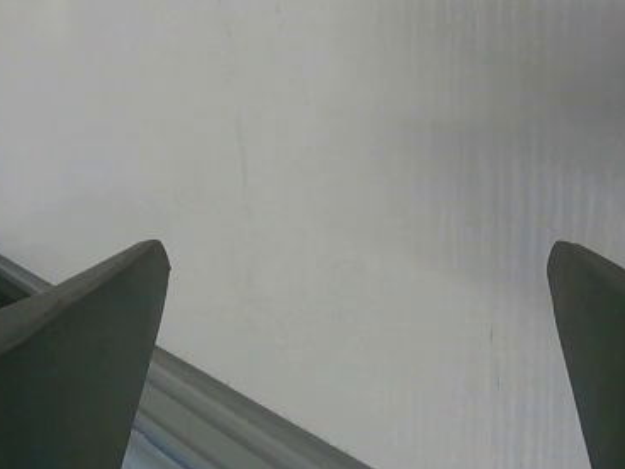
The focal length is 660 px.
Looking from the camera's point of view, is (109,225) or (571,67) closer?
(571,67)

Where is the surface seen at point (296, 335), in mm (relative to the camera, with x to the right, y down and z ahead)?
(-7, 45, 303)

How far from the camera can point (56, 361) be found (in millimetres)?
102

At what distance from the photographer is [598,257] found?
0.125m

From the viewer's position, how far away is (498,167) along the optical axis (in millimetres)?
201

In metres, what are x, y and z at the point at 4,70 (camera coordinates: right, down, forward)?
(-0.198, -0.106, 0.432)

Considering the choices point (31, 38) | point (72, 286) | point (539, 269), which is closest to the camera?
point (72, 286)

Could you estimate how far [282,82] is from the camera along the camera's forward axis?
0.838 ft

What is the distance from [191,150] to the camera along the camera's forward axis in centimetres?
31.4

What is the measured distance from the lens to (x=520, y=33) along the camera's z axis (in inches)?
7.12

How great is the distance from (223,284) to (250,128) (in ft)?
0.292

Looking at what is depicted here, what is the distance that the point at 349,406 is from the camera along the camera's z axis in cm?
29.3

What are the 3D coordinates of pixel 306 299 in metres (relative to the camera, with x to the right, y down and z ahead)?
(-0.002, 0.028, 0.290)

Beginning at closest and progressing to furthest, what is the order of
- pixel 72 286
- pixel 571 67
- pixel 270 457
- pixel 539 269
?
pixel 72 286 → pixel 571 67 → pixel 539 269 → pixel 270 457

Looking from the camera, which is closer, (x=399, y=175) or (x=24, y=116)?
(x=399, y=175)

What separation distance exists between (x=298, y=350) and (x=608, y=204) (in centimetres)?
16.6

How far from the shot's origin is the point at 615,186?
0.578ft

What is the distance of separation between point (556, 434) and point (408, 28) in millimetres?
142

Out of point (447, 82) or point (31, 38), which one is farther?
point (31, 38)

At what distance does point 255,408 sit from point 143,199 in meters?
0.124

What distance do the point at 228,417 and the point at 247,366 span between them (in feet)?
0.141

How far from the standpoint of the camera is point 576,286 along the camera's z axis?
0.129m

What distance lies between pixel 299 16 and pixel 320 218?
7.9 cm
